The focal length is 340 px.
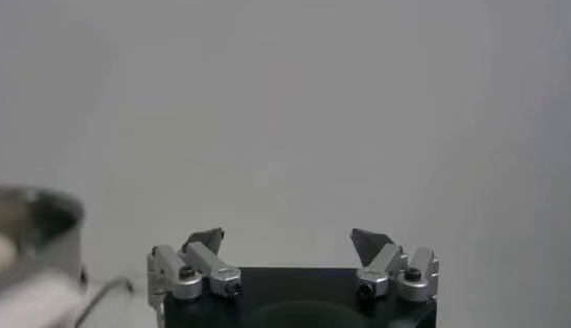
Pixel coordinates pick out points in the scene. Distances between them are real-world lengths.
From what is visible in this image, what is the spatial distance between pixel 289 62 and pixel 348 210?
218 millimetres

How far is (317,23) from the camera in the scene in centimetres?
44.9

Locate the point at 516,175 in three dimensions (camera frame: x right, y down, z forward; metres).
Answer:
(0.281, 0.014, 0.423)

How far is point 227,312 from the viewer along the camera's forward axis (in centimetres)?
13.2

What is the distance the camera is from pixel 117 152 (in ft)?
1.845

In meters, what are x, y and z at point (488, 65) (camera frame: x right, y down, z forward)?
(0.243, -0.118, 0.412)

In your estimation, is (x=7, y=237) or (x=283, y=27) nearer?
(x=7, y=237)

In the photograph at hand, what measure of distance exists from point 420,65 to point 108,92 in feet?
1.581

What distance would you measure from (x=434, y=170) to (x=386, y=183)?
6.1 centimetres

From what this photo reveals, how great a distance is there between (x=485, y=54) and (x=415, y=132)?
0.394 ft

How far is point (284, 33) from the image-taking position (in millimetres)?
461

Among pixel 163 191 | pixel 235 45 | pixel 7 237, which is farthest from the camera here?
pixel 163 191

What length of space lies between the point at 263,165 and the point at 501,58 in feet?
1.072

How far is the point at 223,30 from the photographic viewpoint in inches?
18.97

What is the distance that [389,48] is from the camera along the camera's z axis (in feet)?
1.420

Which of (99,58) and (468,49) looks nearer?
(468,49)

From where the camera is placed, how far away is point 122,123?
0.555m

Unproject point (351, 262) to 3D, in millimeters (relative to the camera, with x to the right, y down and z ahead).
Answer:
(91, 136, 481)

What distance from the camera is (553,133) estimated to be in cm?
40.8

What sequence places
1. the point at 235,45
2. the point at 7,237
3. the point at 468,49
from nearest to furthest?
the point at 7,237
the point at 468,49
the point at 235,45

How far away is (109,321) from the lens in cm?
53.0

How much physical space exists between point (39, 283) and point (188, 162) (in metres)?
0.296
